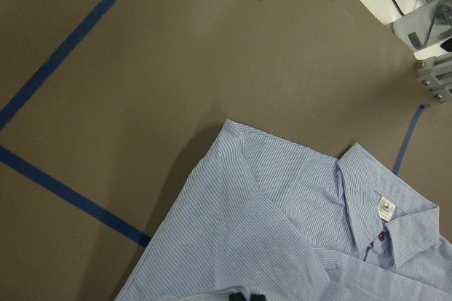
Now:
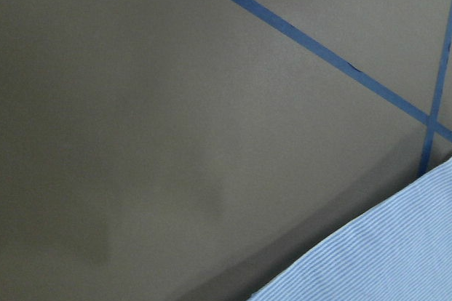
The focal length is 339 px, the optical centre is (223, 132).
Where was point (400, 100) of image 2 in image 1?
out of view
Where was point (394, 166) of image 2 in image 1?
out of view
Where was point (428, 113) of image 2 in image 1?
out of view
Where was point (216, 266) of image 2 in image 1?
out of view
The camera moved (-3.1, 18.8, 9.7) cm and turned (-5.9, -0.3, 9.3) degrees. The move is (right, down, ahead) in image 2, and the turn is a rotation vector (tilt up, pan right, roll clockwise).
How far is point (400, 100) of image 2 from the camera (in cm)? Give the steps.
Match in image 1: out of view, so can't triangulate
Depth by eye ≈ 27.4 cm
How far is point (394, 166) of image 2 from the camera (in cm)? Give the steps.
Match in image 1: out of view, so can't triangulate
Depth by eye ≈ 26.7 cm
